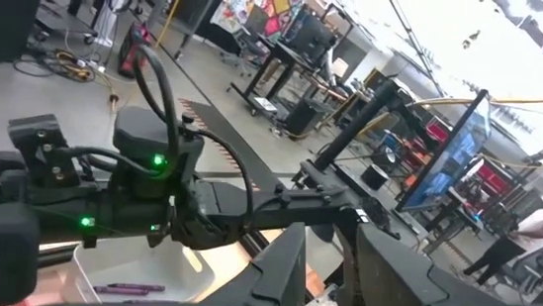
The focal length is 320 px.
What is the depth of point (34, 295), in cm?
44.2
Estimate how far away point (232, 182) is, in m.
2.773
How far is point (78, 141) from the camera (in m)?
1.992
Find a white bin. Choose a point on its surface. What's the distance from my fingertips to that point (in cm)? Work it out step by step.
Where the fingertips would meet: pixel (333, 237), depth ≈ 11.0 cm
White bin: pixel (121, 261), depth ≈ 55.1 cm
Forward = object depth - fingertip depth = 55.1 - 11.0 = 44.1 cm
Right of the fingertips ≈ -32.6 cm
Down from the fingertips ≈ 12.1 cm
Total distance = √(forward² + right² + down²) = √(44.1² + (-32.6)² + 12.1²) = 56.2 cm
